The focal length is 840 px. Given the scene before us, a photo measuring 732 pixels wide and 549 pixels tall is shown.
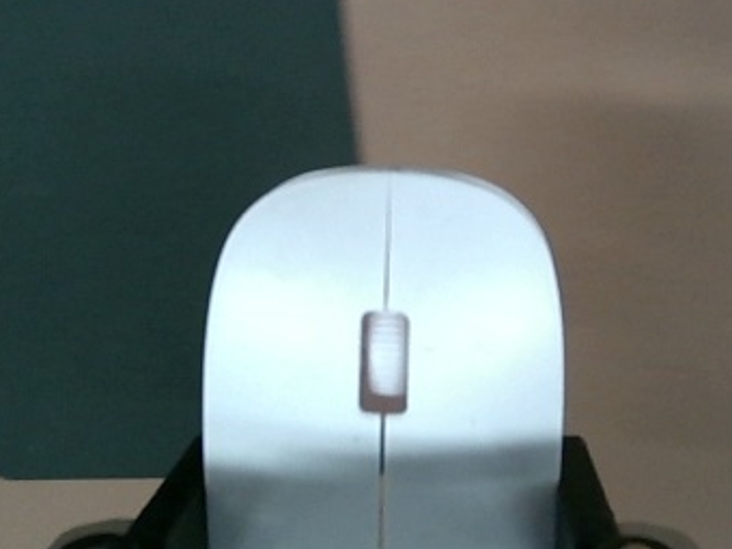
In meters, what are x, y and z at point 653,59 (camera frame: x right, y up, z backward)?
(0.086, 0.064, -0.239)

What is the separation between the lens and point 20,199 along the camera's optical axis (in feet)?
0.956

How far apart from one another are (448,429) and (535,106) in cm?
14.7

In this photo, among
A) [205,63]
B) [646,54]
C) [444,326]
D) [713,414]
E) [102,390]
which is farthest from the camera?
[102,390]

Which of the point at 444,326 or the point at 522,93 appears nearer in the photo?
the point at 444,326

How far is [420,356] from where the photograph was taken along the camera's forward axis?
0.425 feet

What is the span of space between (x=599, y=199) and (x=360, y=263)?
0.151 metres

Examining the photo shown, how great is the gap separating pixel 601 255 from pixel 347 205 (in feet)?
0.515

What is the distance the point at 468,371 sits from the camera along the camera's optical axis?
12.9 centimetres

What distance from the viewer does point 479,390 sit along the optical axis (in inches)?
5.10

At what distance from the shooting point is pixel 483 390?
13.0cm

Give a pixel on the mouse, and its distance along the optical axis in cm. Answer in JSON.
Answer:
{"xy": [382, 392], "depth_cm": 13.1}

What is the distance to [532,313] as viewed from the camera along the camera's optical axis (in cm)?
12.9

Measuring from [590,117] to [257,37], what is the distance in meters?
0.106

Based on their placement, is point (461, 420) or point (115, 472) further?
point (115, 472)

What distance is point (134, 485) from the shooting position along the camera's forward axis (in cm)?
33.4

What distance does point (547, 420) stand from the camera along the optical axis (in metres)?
0.130

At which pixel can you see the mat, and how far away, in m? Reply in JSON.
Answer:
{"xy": [100, 179], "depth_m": 0.283}

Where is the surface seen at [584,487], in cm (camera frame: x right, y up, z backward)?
(3.6, -3.5, -13.9)
